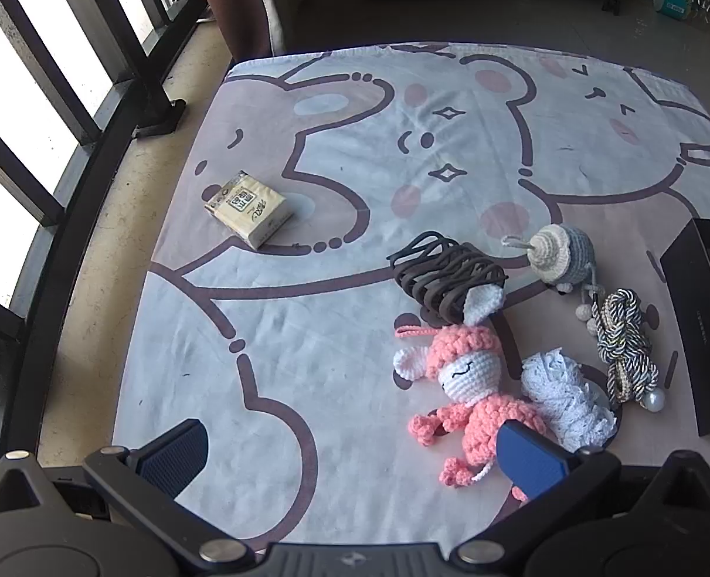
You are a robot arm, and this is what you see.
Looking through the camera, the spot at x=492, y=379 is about 0.280 m away.
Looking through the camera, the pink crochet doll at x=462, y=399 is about 0.286 m away.
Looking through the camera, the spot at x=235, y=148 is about 0.486 m away.
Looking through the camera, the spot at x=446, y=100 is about 0.482 m away.
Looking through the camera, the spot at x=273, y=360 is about 0.351 m away.
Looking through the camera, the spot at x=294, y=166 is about 0.454 m away.
